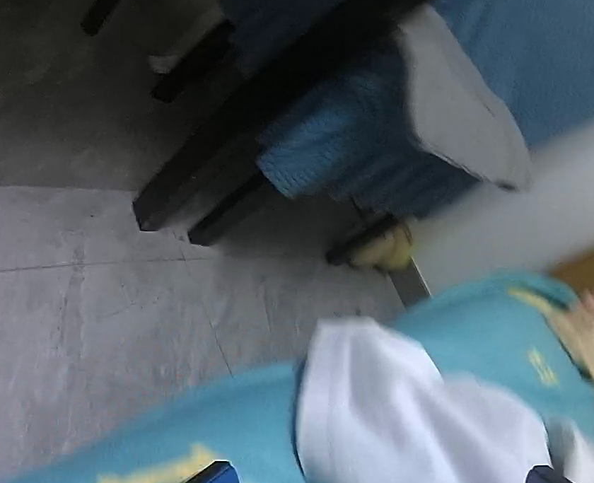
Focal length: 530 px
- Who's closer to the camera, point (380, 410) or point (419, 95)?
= point (380, 410)
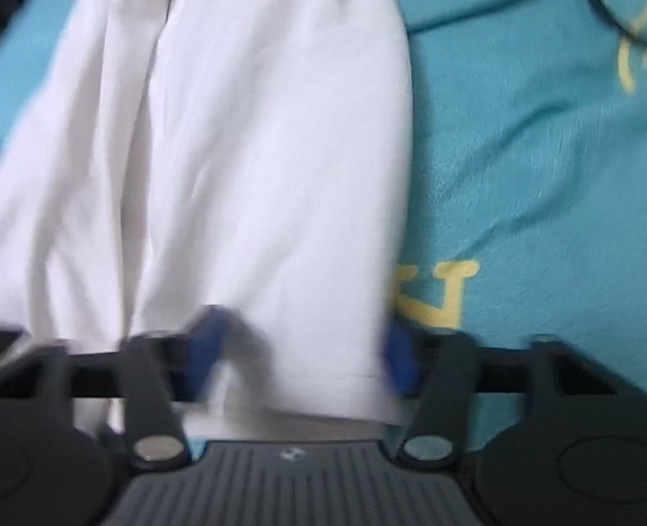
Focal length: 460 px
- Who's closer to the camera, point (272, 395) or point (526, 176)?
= point (272, 395)
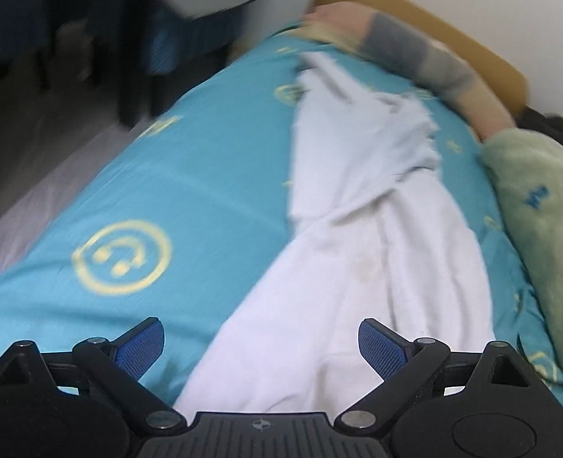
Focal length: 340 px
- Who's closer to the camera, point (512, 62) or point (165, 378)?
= point (165, 378)
